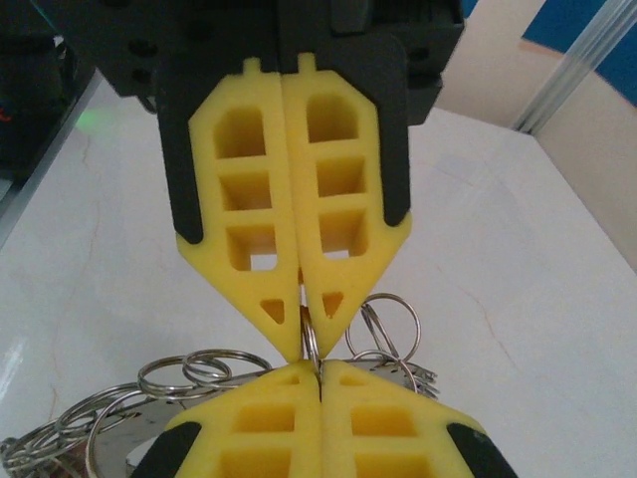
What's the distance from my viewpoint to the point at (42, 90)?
Its depth is about 0.341 m.
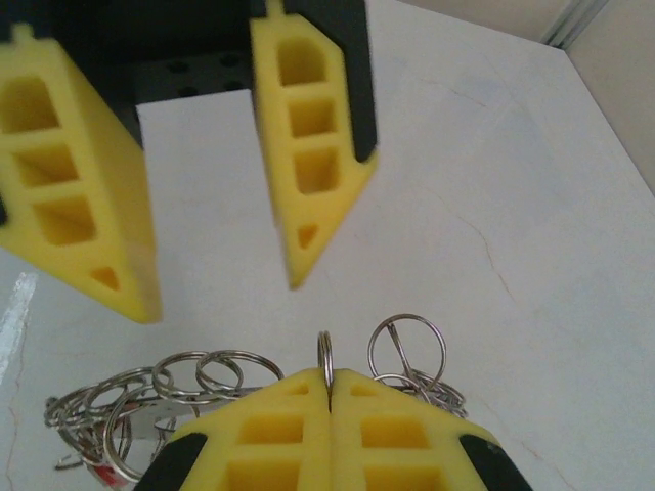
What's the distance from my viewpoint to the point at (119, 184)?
Its depth is about 0.096 m.
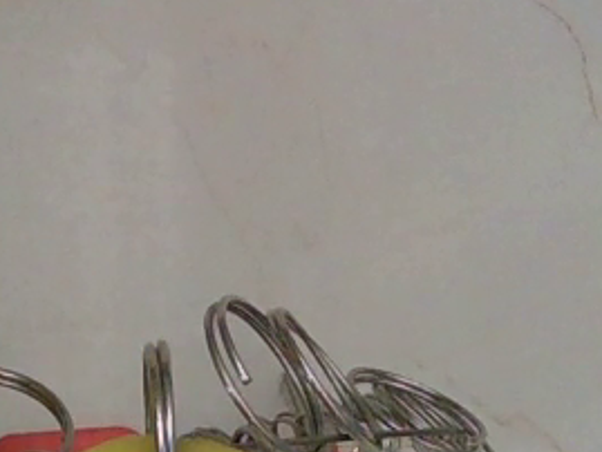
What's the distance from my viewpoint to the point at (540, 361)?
Its depth is about 0.305 m.
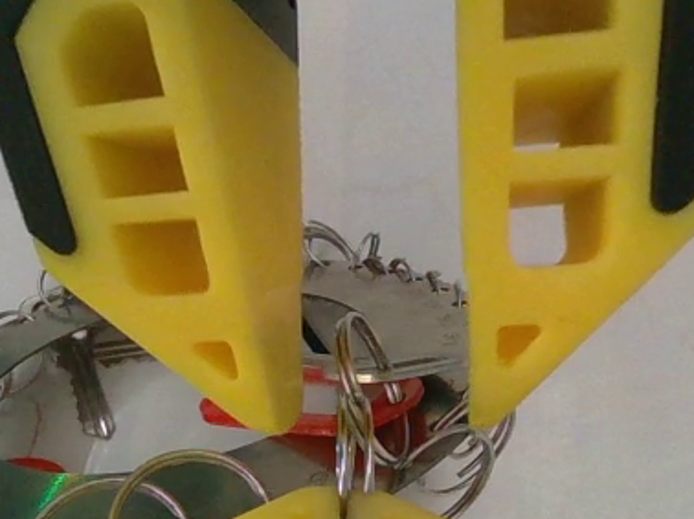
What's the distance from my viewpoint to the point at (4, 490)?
Its depth is about 0.115 m.
